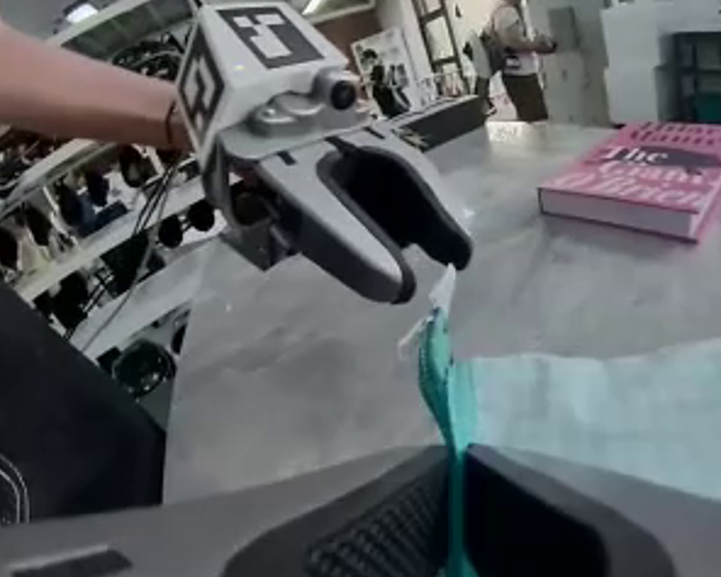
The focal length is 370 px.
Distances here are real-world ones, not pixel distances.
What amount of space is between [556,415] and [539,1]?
3924mm

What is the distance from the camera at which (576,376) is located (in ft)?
0.596

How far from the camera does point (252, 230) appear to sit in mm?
239

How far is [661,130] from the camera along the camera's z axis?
1.083 feet

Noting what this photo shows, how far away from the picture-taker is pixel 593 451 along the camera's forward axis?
0.145 m

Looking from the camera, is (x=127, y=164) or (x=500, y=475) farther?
(x=127, y=164)

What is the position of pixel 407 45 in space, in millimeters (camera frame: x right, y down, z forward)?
(579, -3810, 5043)

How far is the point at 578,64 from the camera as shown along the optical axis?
2.557 metres

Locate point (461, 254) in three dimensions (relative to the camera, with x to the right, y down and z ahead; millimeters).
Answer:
(57, -19, 203)

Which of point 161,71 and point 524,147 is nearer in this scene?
point 524,147

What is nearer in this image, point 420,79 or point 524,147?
point 524,147

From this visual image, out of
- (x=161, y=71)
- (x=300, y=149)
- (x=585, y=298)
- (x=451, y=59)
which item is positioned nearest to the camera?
(x=300, y=149)

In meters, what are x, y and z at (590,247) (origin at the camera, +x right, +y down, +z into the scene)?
(0.192, -0.034, 0.266)

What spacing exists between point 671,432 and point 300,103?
0.863 feet

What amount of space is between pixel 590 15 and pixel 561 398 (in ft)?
11.676

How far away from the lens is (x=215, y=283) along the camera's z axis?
1.792 ft

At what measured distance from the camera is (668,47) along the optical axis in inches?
70.63

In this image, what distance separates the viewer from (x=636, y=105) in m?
2.178

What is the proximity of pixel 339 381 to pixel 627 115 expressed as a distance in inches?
132.09

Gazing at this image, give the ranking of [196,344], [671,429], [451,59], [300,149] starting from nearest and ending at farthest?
1. [671,429]
2. [300,149]
3. [196,344]
4. [451,59]

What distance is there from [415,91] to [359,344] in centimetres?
560.5

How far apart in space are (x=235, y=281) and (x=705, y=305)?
0.529 m

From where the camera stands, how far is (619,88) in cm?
224.4
